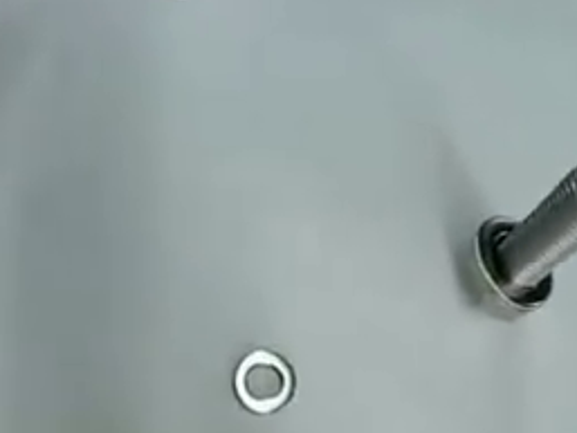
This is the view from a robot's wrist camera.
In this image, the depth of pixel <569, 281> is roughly 7.2 inches.
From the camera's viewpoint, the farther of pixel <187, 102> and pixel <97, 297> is pixel <187, 102>.
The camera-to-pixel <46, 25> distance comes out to 8.6 inches.
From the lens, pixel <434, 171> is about 7.7 inches away.
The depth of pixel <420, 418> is 5.4 inches.
